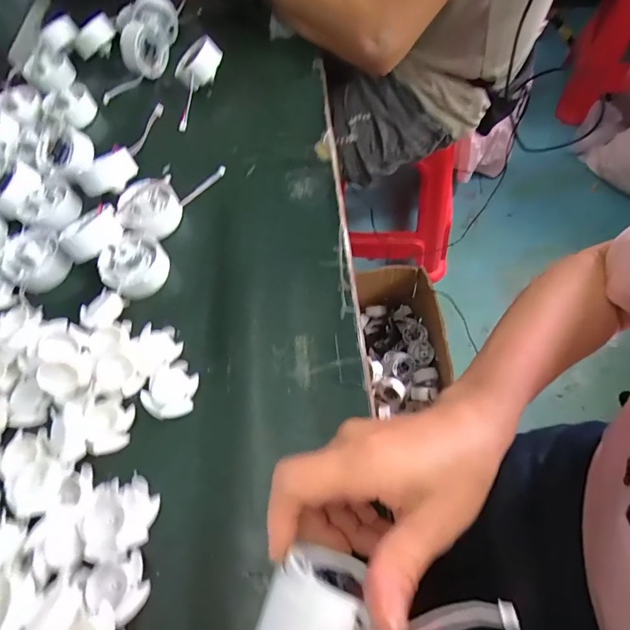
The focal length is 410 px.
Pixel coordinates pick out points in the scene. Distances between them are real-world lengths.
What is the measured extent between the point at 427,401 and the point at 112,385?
24.98 inches

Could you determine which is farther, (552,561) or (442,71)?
(442,71)

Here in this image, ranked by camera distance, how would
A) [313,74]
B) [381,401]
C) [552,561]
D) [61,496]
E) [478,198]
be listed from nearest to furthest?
[61,496], [552,561], [313,74], [381,401], [478,198]

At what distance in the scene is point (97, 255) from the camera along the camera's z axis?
0.362m

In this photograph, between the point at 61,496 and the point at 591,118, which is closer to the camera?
the point at 61,496

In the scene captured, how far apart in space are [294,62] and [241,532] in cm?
49.9

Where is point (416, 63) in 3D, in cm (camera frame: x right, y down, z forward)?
(17.1, -42.3, 68.2)

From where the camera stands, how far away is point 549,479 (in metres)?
0.379

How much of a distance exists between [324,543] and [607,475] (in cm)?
21.9

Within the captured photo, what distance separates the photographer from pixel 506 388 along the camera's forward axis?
24.3 cm

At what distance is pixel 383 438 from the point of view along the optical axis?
199 millimetres

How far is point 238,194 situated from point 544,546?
455 millimetres

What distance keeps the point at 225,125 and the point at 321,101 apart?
12.3cm

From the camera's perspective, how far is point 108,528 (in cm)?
26.3

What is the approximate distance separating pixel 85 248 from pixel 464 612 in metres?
0.374

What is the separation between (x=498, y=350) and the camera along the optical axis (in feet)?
0.935

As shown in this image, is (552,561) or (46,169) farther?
(46,169)

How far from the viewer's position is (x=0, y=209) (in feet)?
1.352

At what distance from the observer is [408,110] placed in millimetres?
706

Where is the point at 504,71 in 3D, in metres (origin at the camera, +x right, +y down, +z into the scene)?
(0.309, -0.397, 0.662)

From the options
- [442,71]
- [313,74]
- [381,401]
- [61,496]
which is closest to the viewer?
[61,496]

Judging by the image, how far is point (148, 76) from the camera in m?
0.505

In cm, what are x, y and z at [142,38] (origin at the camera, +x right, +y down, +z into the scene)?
(-20.5, -32.9, 48.3)
